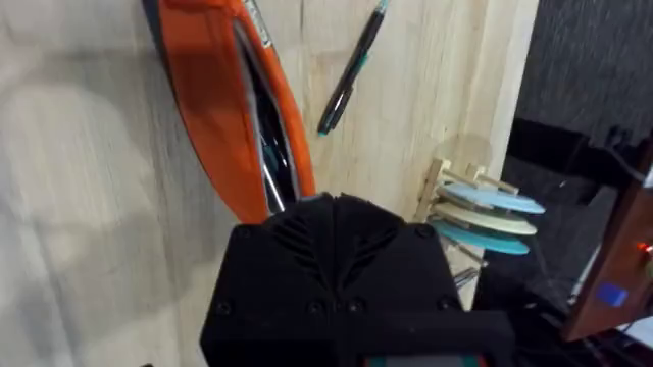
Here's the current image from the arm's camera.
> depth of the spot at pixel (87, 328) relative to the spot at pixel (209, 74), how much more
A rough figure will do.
4 inches.
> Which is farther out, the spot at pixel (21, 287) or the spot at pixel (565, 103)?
The spot at pixel (565, 103).
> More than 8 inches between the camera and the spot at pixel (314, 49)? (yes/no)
Yes.
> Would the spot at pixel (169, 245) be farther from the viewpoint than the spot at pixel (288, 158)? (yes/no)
Yes.
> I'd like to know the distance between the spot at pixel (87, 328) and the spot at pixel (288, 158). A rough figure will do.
10 inches.
